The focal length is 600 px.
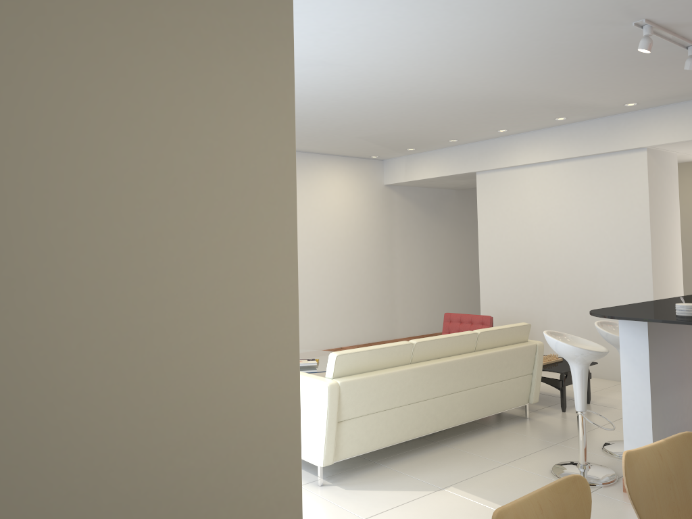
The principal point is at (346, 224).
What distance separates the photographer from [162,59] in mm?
1851

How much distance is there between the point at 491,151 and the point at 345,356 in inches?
204

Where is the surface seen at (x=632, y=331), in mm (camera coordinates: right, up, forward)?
(1894, -709, 3950)

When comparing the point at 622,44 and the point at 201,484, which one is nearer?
the point at 201,484

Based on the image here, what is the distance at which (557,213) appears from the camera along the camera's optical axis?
308 inches

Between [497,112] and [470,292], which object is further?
[470,292]

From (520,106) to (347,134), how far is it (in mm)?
2350

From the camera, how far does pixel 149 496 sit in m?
1.76

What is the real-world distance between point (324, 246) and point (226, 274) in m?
7.52

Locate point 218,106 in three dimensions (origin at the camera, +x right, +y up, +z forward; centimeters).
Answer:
(-42, 39, 196)

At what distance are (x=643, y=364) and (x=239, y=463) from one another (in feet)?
9.84

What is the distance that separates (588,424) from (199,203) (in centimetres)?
489

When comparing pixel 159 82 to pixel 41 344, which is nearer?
pixel 41 344

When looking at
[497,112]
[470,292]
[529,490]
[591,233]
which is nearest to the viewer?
[529,490]

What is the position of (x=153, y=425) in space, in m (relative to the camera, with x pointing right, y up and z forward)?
(-0.57, -0.60, 1.78)

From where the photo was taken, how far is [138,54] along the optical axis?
180 cm

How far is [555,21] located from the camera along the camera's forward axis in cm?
414

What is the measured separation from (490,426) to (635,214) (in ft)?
10.7

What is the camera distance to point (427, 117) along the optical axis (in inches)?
279

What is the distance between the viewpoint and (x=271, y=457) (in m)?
2.03

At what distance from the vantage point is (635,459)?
2.20 meters

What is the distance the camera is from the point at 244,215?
78.9 inches

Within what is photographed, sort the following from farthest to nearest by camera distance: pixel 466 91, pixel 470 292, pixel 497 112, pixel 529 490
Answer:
pixel 470 292
pixel 497 112
pixel 466 91
pixel 529 490
